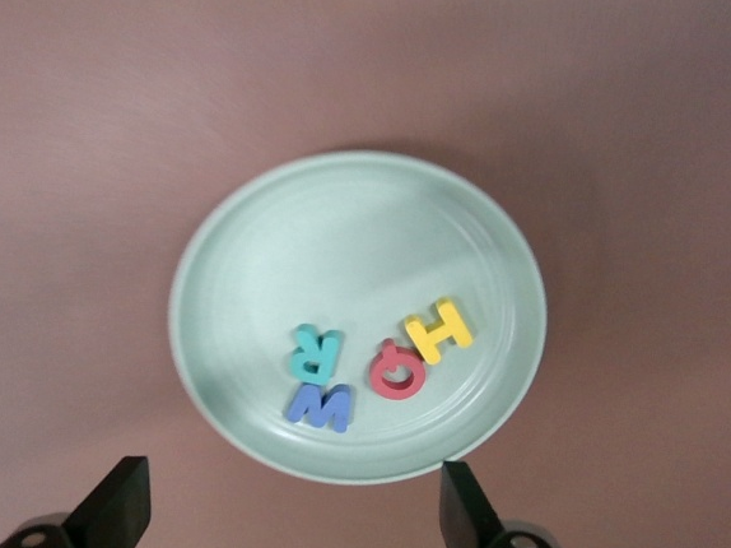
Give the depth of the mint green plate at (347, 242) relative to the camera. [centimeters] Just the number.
26.6
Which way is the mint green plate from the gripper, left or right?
right
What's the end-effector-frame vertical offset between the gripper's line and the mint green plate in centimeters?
8.3 up
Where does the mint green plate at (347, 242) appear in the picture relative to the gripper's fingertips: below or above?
above
